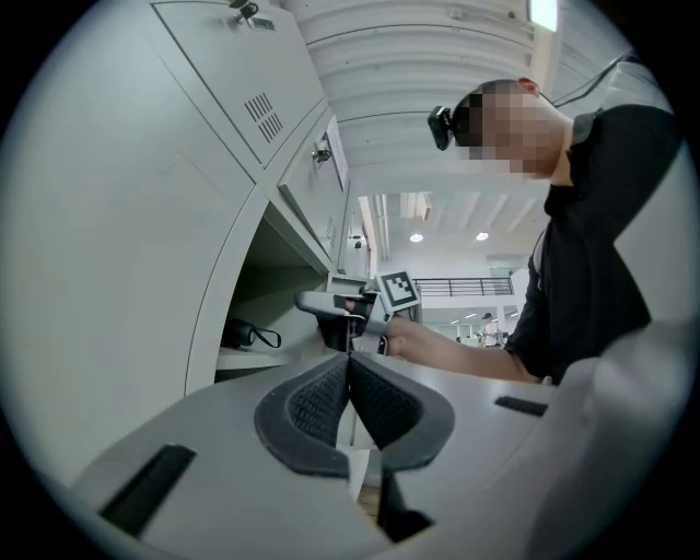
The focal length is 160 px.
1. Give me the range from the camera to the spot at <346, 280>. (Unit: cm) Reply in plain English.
Looking through the camera, the spot at <346, 280> is about 42.9 centimeters away.
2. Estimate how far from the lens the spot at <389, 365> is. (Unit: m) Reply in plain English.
The estimated depth of the spot at <389, 365> from the camera is 0.088 meters.
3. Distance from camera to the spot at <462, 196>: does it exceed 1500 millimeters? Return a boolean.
true
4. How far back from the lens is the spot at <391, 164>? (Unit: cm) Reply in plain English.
Seen from the camera, the spot at <391, 164> lies at a depth of 151.4 centimeters.
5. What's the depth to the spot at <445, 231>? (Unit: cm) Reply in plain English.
The distance between the lens and the spot at <445, 231> is 482.3 centimeters.
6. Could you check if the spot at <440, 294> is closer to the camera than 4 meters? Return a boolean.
false
